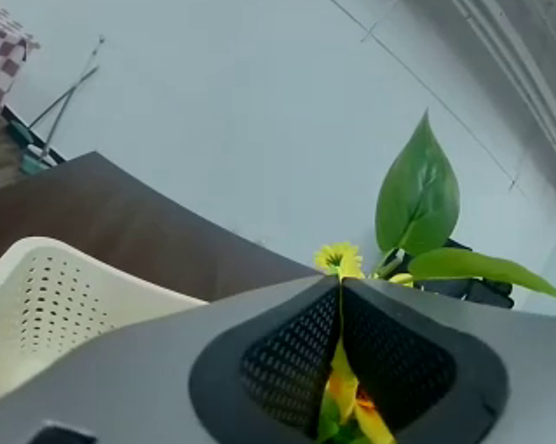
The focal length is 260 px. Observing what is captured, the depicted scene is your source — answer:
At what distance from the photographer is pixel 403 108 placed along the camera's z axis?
1766 millimetres

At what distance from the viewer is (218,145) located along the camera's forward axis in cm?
173.0

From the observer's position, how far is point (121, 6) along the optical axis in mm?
1303

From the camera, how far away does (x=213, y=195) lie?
1.853m

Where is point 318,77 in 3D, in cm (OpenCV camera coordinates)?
(24.7, -99.3, 161.9)

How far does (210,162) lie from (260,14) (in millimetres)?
1066

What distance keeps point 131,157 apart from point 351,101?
5.169 ft

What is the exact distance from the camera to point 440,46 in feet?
5.219

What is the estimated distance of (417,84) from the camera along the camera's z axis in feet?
5.592

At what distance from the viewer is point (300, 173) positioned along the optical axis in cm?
186.0

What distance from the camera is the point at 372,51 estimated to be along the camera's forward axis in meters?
1.575

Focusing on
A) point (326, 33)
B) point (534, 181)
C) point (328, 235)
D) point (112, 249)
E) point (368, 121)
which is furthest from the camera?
point (534, 181)

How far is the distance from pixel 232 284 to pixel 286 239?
1470 mm

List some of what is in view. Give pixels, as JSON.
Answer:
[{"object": "basket", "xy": [32, 305]}, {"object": "big green leaf", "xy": [415, 187]}]

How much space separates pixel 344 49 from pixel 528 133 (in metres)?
2.533

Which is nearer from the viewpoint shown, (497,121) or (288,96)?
(288,96)

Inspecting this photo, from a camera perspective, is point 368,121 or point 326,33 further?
point 368,121

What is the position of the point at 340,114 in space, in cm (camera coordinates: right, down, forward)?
(43.4, -76.6, 173.3)
